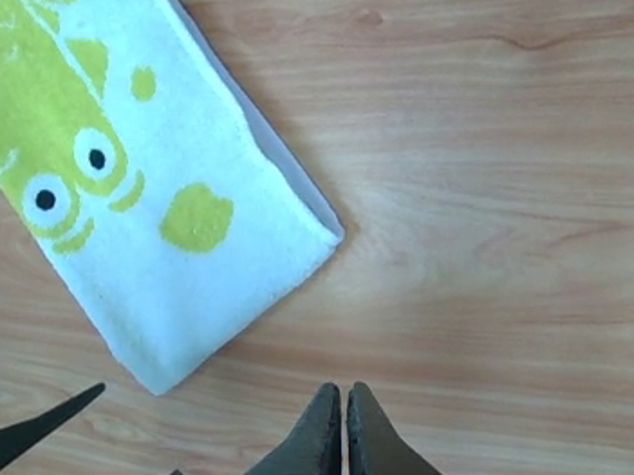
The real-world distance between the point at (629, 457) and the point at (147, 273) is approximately 21.1 centimeters.
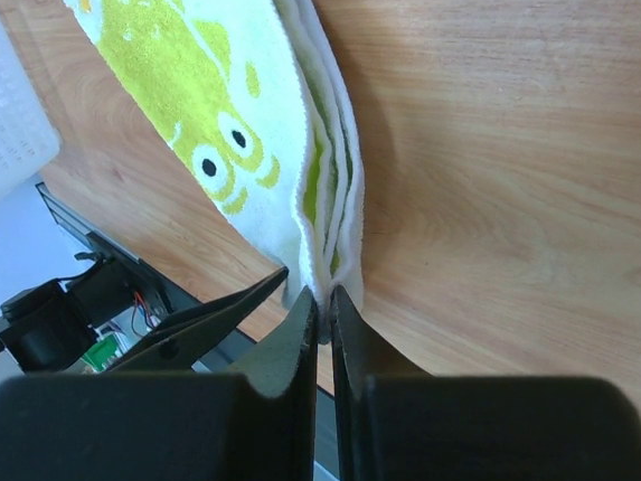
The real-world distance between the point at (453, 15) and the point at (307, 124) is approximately 5.6 centimeters.
